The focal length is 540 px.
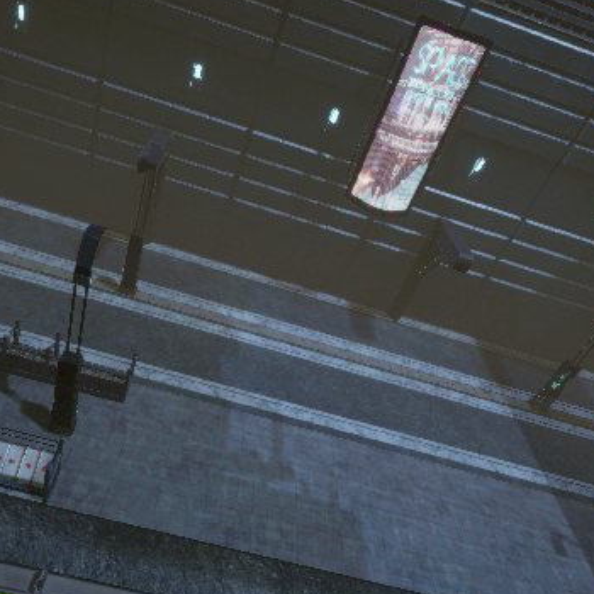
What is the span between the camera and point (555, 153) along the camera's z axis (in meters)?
23.2

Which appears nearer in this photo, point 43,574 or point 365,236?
point 43,574

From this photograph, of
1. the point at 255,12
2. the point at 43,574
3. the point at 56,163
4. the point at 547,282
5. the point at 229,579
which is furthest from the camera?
the point at 547,282

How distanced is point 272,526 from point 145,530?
3314mm

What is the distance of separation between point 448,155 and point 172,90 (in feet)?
36.7

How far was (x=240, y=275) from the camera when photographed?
24.6 metres

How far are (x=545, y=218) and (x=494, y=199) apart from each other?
2402 mm

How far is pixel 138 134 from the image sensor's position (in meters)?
22.1

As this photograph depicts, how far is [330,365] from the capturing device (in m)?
20.9

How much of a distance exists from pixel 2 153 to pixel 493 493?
903 inches

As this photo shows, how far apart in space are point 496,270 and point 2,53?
22.0 metres

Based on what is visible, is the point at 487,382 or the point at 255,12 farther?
the point at 487,382

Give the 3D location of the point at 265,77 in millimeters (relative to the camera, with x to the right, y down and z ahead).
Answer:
(-1335, -8189, 21745)

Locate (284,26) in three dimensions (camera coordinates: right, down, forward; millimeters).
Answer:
(-601, -9438, 20602)

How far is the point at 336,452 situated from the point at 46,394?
8.94 metres

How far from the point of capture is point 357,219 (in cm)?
2418

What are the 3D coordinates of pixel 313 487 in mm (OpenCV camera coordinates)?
(427, 5540, 15226)

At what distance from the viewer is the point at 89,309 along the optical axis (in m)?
18.6

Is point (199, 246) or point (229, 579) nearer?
point (229, 579)

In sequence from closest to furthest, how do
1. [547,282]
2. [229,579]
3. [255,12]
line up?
[229,579] < [255,12] < [547,282]

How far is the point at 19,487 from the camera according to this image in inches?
458

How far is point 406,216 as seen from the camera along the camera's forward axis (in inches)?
936

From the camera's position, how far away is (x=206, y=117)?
21.9m
